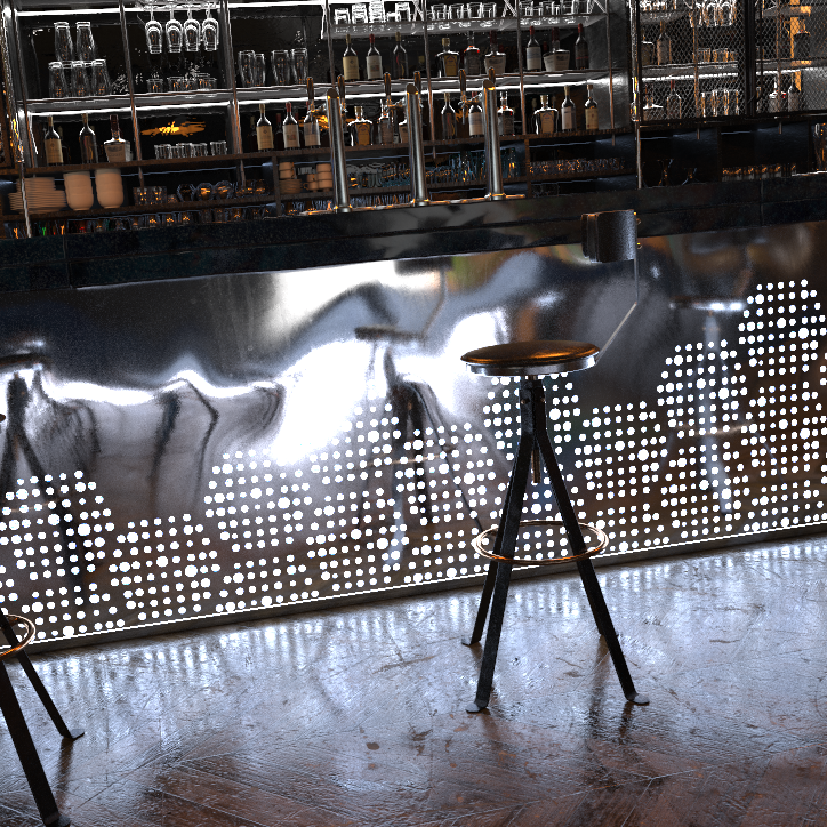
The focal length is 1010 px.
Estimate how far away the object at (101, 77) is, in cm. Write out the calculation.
Edges: (99, 58), (102, 96)
Real span ≈ 21.3 cm
Span in pixels = √((102 - 99)² + (96 - 58)²) = 38 px
Distance = focal length × real span / span in pixels = 1010 × 21.3 / 38 = 566.1 cm
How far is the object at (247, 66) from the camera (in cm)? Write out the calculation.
Edges: (246, 50), (250, 87)
Real span ≈ 21.6 cm
Span in pixels = √((250 - 246)² + (87 - 50)²) = 37 px
Distance = focal length × real span / span in pixels = 1010 × 21.6 / 37 = 589.6 cm
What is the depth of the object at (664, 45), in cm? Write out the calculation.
Edges: (660, 19), (662, 66)
Real span ≈ 29.5 cm
Span in pixels = √((662 - 660)² + (66 - 19)²) = 47 px
Distance = focal length × real span / span in pixels = 1010 × 29.5 / 47 = 633.9 cm
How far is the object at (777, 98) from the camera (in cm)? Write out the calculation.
Edges: (778, 78), (778, 113)
Real span ≈ 22.2 cm
Span in pixels = 113 - 78 = 35 px
Distance = focal length × real span / span in pixels = 1010 × 22.2 / 35 = 640.6 cm
